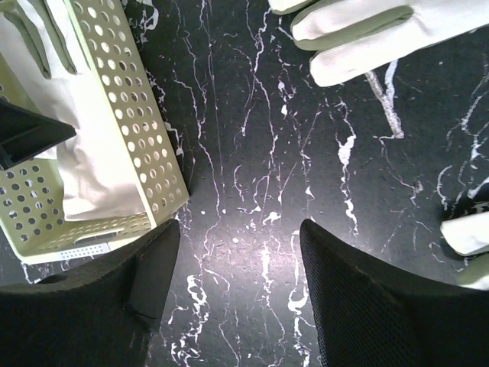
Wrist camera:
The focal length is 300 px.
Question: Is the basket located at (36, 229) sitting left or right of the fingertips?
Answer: Left

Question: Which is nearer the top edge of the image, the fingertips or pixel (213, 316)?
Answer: The fingertips

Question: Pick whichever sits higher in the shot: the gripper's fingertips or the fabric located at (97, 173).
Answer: The fabric located at (97, 173)

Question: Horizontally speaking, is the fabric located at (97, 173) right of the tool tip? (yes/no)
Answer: No

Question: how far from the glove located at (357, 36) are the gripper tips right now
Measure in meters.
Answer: Approximately 0.188 meters

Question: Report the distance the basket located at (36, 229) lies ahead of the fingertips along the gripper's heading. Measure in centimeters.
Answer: Approximately 10.8 centimeters

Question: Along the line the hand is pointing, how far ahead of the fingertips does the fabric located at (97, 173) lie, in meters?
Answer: Approximately 0.157 meters

